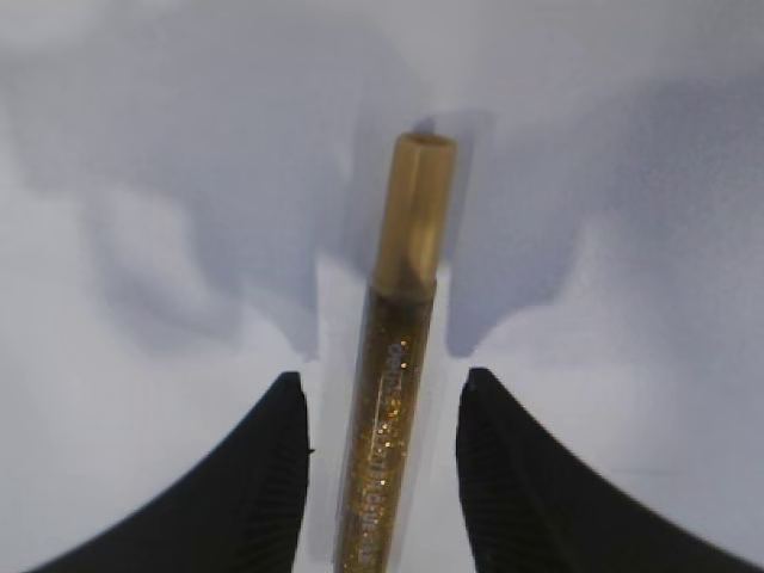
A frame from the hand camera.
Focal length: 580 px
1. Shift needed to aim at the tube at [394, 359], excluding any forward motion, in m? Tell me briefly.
Move the gripper 0.003 metres to the right and 0.003 metres up.
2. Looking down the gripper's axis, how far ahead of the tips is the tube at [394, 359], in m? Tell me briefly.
0.006 metres from the fingertips.
